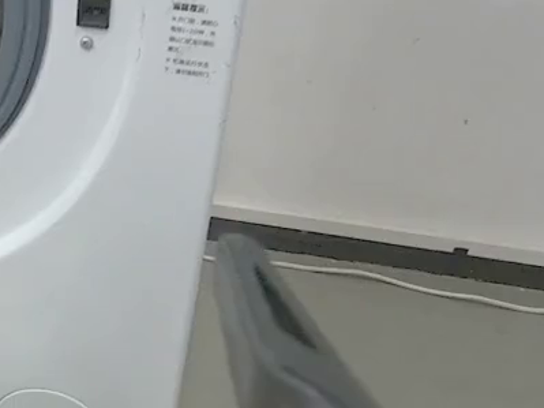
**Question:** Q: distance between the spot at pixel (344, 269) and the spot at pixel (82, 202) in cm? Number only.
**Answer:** 69.7

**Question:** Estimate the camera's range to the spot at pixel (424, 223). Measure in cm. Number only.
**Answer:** 110.6

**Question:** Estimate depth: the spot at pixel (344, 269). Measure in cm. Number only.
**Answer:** 112.3

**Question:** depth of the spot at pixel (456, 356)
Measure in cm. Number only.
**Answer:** 98.3

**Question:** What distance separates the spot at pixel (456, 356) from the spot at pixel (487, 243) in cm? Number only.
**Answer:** 21.3

